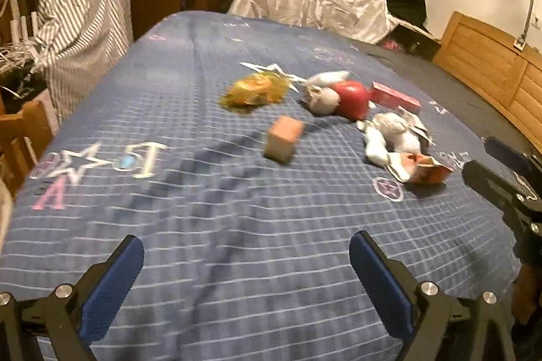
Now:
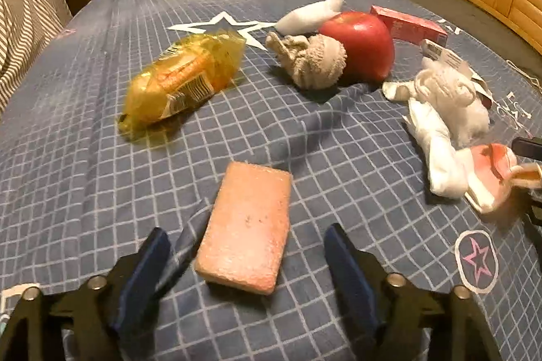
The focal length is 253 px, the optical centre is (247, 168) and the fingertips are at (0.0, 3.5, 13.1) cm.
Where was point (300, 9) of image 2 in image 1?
[323, 74]
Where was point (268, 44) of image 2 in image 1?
[301, 87]
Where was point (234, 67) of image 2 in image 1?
[281, 95]
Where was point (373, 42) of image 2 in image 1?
[356, 97]
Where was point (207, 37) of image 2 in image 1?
[268, 75]
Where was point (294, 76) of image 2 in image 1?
[310, 105]
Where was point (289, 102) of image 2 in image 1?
[305, 115]
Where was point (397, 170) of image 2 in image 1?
[351, 149]
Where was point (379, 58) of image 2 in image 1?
[358, 107]
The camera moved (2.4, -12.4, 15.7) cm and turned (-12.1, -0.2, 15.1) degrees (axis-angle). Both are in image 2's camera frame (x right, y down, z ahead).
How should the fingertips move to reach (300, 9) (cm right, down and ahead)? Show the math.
Match in image 1: (323, 74)
Lens distortion: too large to triangulate
Depth ≈ 23.2 cm
Right of the camera ≈ 5.9 cm
Down from the camera ≈ -17.5 cm
From the fingertips = (right, down, depth) − fingertips = (5.9, -17.5, 23.2) − (0.0, 3.5, 13.1) = (5.9, -21.0, 10.1) cm
Between the fingers? no
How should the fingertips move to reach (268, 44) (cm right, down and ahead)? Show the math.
Match in image 1: (301, 87)
Lens distortion: large, but it has little effect on this depth
Without the rotation = (301, 87) rotated by (12.1, 0.2, -15.1) degrees = (275, 10)
Parallax in y = 10 − 44 = -34 px
Pixels from centre = 10 − 168 = -158 px
Depth = (focal length × move down − pixels from centre × move ahead) ÷ parallax = (253 × (-12.4) − (-158) × 15.7) ÷ (-34) = (-3137.2 − (-2480.6)) ÷ (-34) = -656.6 ÷ (-34) = 19.3 cm
Right of the camera ≈ 1.8 cm
Down from the camera ≈ -10.4 cm
From the fingertips = (right, down, depth) − fingertips = (1.8, -10.4, 19.3) − (0.0, 3.5, 13.1) = (1.8, -13.9, 6.2) cm
Between the fingers? no
